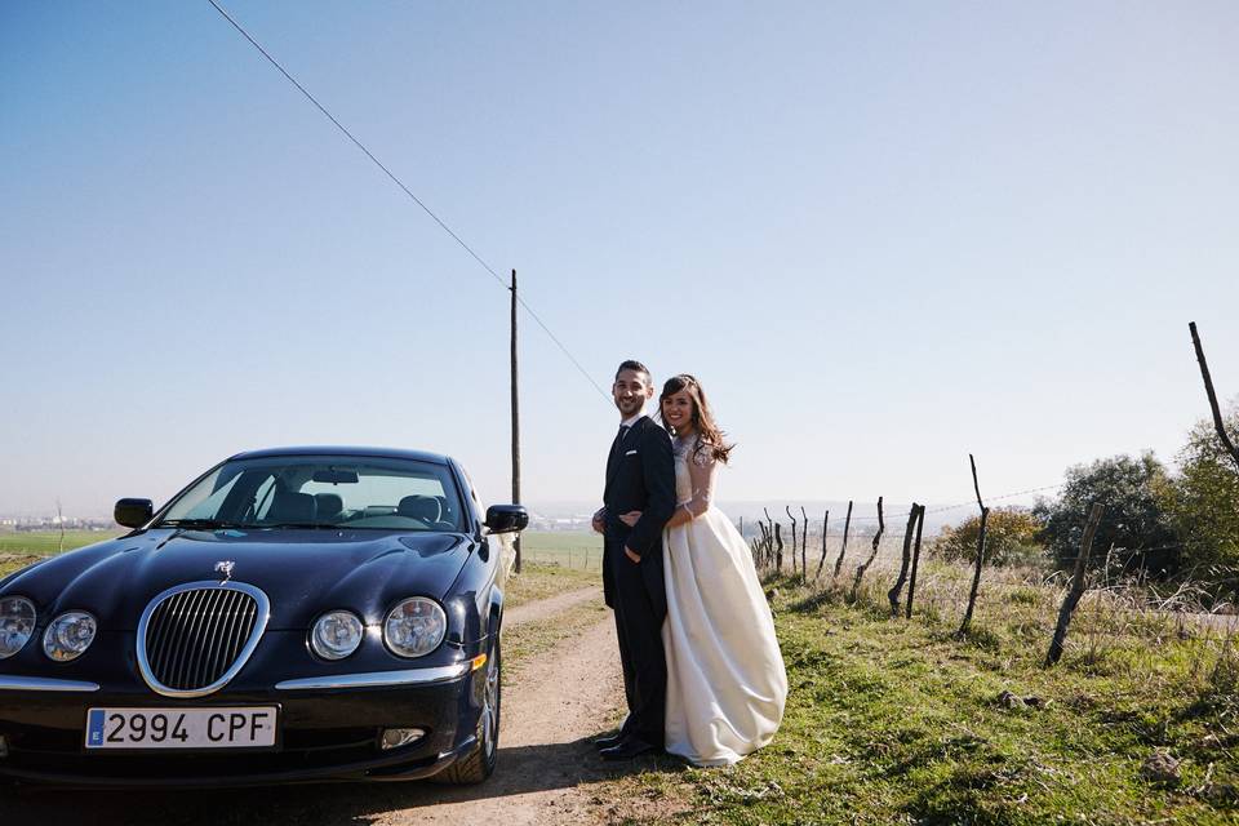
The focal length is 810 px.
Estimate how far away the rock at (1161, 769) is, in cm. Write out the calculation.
Endpoints: (1141, 767), (1181, 767)
Physical size ≈ 18.1 cm
Size in pixels = 1181 − 1141 = 40 px
Depth = focal length × physical size / size in pixels = 810 × 18.1 / 40 = 366.5 cm
